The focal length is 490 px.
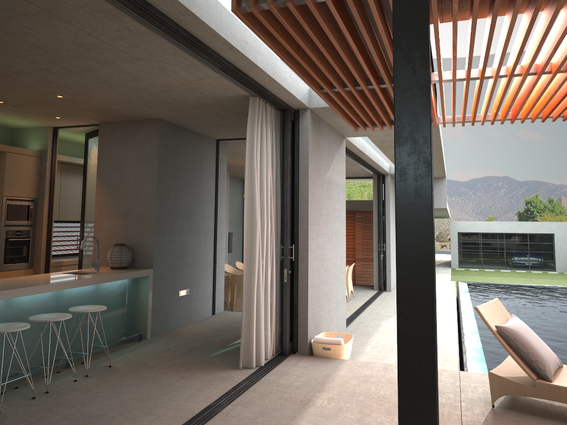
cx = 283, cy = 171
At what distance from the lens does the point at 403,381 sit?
160 centimetres

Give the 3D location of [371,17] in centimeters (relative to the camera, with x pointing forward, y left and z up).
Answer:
(340, -61, 107)

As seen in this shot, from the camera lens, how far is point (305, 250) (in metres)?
5.89

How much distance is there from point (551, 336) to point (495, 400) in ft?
16.3

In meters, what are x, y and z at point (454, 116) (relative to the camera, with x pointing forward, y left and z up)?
(5.58, -1.95, 0.63)

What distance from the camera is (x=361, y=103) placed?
16.5 feet

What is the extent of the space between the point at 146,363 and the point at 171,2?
12.8 ft

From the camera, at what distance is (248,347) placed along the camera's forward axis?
5.18 m

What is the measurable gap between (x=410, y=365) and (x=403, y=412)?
0.15 meters

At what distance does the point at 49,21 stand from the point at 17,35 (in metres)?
0.46

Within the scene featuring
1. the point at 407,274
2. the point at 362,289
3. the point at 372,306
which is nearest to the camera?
the point at 407,274

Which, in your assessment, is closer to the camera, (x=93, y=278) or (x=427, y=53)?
(x=427, y=53)

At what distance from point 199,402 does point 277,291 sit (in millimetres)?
1874

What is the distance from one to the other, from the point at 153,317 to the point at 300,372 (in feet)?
7.81

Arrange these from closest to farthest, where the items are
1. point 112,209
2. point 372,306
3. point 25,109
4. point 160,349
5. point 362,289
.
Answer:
point 160,349, point 25,109, point 112,209, point 372,306, point 362,289

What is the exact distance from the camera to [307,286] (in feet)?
19.2

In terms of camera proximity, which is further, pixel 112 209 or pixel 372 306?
pixel 372 306

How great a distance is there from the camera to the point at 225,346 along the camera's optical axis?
19.9 ft

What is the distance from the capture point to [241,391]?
14.7ft

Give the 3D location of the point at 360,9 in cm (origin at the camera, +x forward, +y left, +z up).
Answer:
(297, -47, 98)

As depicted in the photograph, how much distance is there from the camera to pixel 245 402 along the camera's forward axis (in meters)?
4.24

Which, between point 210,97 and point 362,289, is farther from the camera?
point 362,289

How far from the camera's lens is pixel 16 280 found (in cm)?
510
